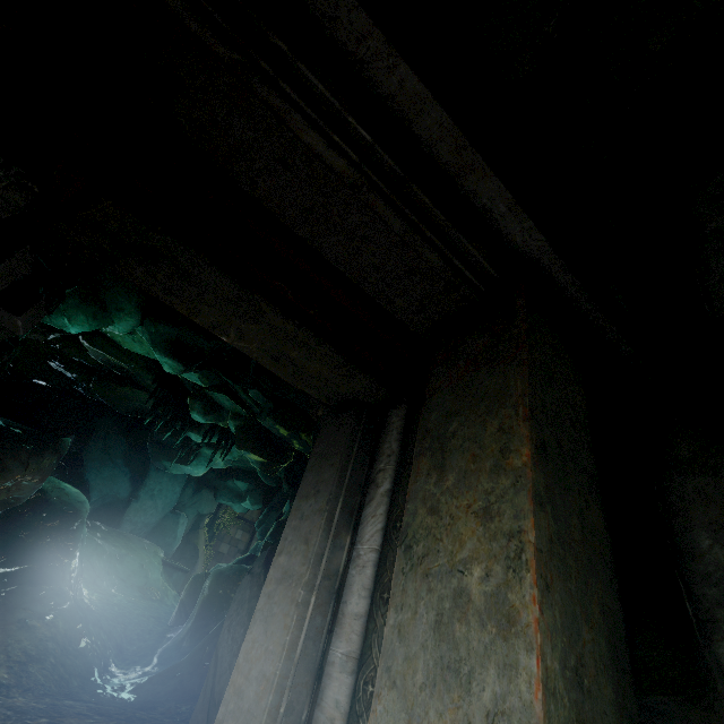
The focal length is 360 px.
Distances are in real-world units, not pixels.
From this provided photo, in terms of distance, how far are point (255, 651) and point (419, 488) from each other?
1.42 m

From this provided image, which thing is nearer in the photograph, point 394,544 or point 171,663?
point 394,544

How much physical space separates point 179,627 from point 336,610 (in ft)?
48.7

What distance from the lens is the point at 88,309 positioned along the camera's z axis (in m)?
9.98

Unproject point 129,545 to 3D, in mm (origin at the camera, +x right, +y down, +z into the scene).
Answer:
(-13295, 10513, 20703)

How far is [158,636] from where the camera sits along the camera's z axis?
12.0 meters

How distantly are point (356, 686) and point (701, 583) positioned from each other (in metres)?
1.80

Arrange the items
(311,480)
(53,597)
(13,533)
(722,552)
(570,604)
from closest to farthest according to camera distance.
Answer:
(570,604) < (722,552) < (311,480) < (53,597) < (13,533)

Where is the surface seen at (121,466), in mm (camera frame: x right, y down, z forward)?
(-15180, 6608, 22859)

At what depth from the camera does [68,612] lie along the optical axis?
9148mm

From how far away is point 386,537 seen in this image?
201cm

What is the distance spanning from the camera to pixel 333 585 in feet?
6.82

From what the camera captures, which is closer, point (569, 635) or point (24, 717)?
point (569, 635)

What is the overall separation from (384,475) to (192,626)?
12672 millimetres

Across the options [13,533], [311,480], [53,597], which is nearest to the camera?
[311,480]

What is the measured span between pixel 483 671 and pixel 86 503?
1537 centimetres

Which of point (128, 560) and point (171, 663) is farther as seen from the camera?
point (128, 560)

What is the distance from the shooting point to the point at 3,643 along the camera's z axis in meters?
7.32

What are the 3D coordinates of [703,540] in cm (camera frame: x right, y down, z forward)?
(184, 96, 196)

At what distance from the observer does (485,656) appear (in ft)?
3.46

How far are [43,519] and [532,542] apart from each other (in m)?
14.5

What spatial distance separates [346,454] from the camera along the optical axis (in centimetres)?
256

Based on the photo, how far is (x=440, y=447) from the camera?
1679 millimetres
